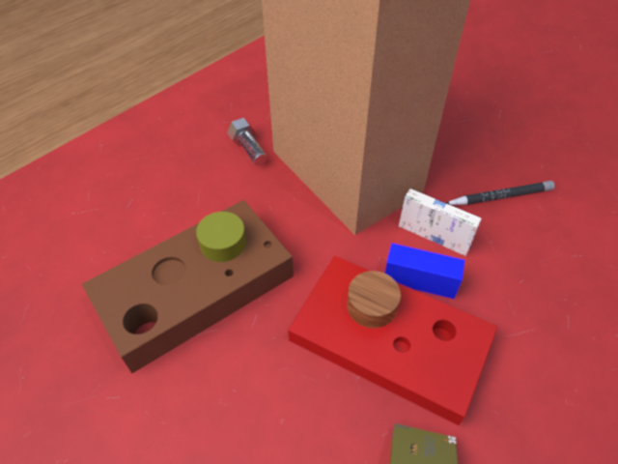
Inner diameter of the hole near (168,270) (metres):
0.029
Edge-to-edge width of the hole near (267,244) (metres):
0.008
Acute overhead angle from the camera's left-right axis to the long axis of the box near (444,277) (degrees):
17
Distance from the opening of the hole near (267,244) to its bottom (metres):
0.005
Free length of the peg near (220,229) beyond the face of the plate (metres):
0.019
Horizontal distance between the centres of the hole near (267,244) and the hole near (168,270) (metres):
0.088
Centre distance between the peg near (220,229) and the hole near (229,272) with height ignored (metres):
0.032
